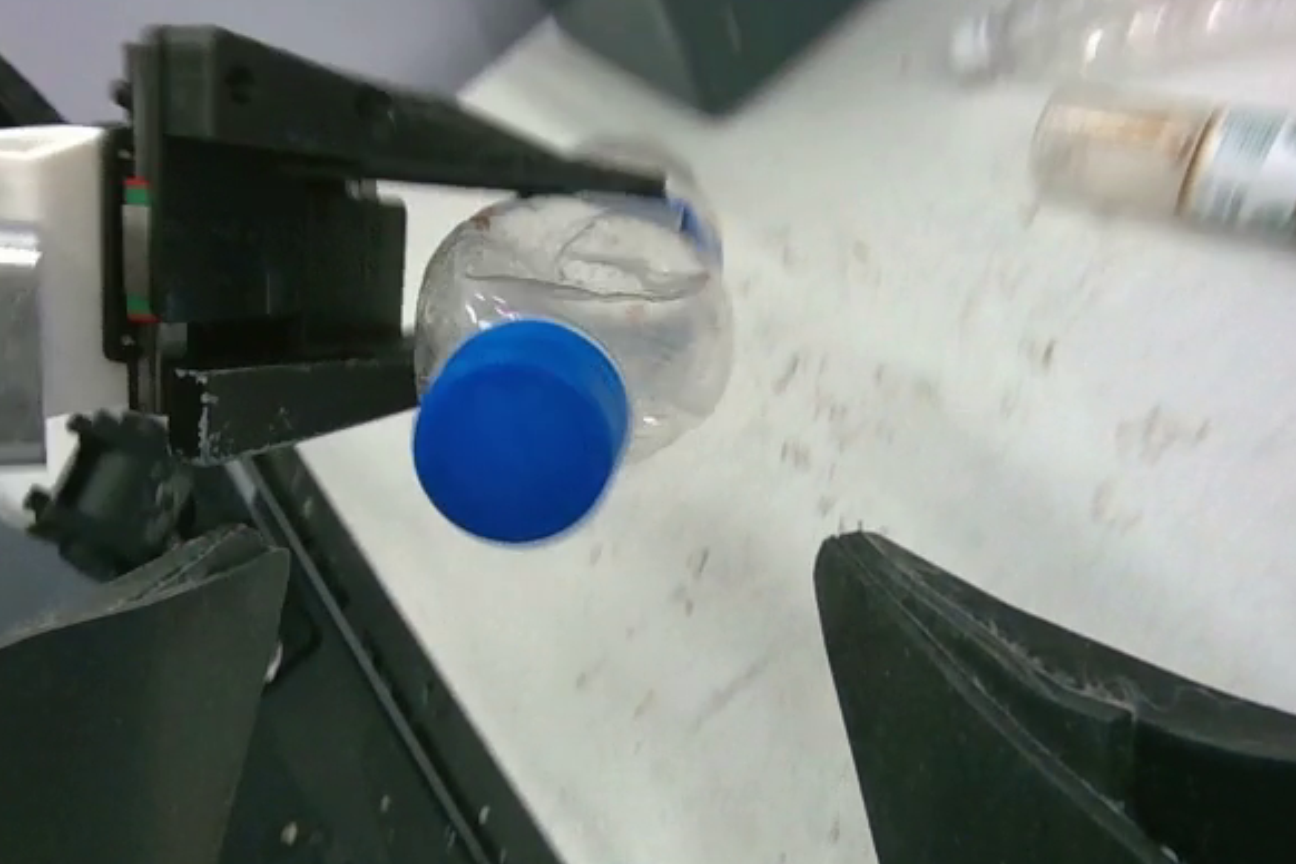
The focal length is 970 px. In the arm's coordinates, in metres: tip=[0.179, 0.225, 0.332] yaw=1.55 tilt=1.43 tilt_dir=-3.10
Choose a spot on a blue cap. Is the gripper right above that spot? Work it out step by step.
Blue cap: at (522, 419)
Where the gripper would land: (545, 546)
Offset right in the picture ≈ 0.005 m, ignoring height (the point only appears left of the landing spot because of the viewpoint)
Offset up in the picture ≈ 0.010 m
Picture right, in the arm's axes = (cos(yaw), sin(yaw)) = (cos(1.55), sin(1.55)) = (0.021, 1.000)
Picture up, in the arm's axes = (-sin(yaw), cos(yaw)) = (-1.000, 0.021)
Move = offset right × picture right + offset up × picture up = 0.005 × (0.021, 1.000) + 0.010 × (-1.000, 0.021) = (-0.010, 0.005) m
Target = tip + move = (0.179, 0.225) + (-0.010, 0.005) = (0.169, 0.230) m
Distance to move = √((-0.010)² + 0.005²) = 0.011 m
Lined up (within 0.02 m)? 0.011 < 0.02, so yes
